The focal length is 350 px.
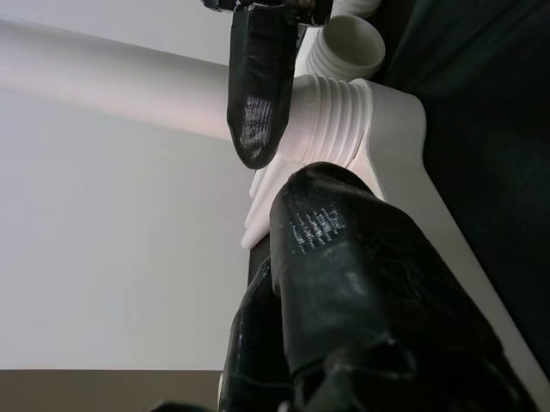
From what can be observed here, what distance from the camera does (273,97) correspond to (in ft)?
0.538

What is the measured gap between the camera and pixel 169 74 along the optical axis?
0.595ft

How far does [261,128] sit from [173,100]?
5.2 cm

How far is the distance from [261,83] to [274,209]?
10.6 cm

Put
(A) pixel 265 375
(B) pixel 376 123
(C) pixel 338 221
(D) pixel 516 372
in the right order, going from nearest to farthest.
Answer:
(C) pixel 338 221, (A) pixel 265 375, (D) pixel 516 372, (B) pixel 376 123

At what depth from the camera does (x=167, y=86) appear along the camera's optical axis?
0.182m

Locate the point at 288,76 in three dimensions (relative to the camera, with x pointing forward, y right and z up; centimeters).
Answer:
(16.2, 0.5, 6.0)

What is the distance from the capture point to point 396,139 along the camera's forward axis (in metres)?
0.207

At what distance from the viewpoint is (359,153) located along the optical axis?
0.207 metres

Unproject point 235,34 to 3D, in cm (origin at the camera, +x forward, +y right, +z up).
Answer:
(15.9, -1.9, 7.8)

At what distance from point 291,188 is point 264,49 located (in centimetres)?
10.4

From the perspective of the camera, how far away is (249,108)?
167 millimetres

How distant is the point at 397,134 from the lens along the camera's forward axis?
0.677ft

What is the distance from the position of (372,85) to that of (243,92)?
0.283 feet

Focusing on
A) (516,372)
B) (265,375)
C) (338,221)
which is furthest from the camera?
(516,372)

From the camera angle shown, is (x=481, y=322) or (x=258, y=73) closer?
(x=481, y=322)

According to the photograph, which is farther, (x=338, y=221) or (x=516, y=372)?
(x=516, y=372)

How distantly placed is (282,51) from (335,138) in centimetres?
6.8

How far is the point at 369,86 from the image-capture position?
0.207 meters

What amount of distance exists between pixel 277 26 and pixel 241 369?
0.421 feet

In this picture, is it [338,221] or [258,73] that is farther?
[258,73]

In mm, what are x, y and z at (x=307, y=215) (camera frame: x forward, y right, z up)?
(62, 5, -2)

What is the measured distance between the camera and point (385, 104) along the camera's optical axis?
20.3 cm
